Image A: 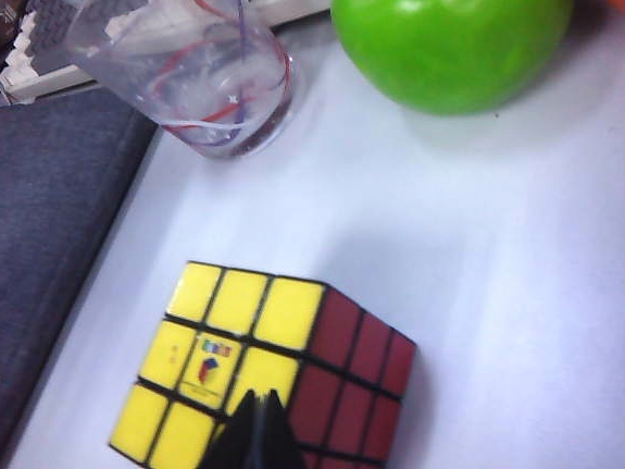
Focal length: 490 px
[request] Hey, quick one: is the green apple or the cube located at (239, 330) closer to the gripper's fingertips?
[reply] The cube.
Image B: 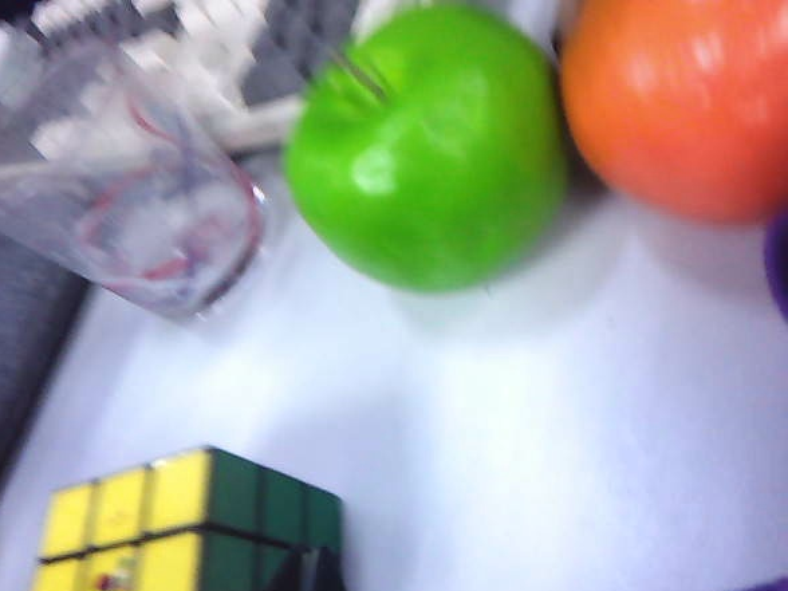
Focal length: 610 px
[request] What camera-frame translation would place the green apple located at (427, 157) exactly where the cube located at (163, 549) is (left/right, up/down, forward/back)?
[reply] 0.060 m left, 0.091 m down and 0.009 m back.
